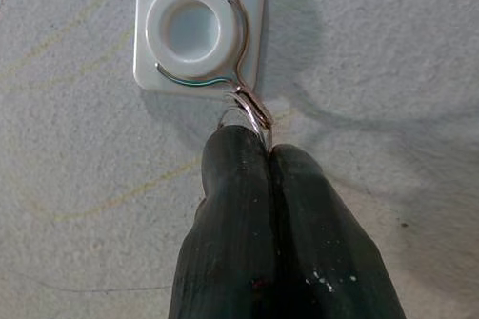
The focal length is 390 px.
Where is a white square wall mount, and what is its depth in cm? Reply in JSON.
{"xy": [187, 33], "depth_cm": 12.7}
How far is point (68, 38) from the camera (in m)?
0.14
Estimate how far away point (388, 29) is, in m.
0.12
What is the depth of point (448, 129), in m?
0.12
